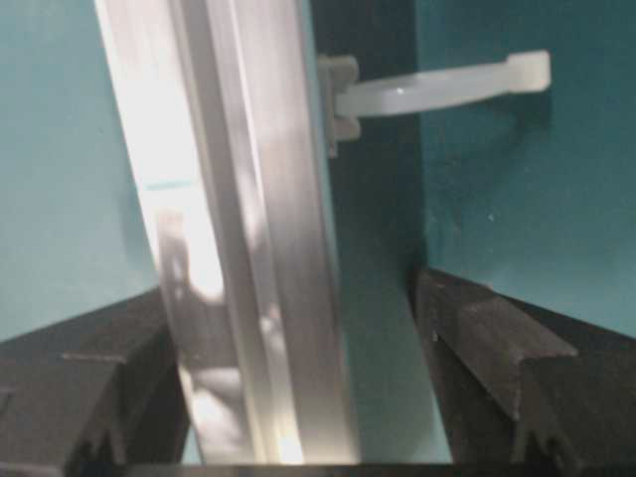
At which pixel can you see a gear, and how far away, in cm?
There isn't a gear in this view.

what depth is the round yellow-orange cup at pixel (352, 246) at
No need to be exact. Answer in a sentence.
I can't see the round yellow-orange cup here.

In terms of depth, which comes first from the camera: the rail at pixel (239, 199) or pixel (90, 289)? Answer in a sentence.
The rail at pixel (239, 199) is nearer the lens.

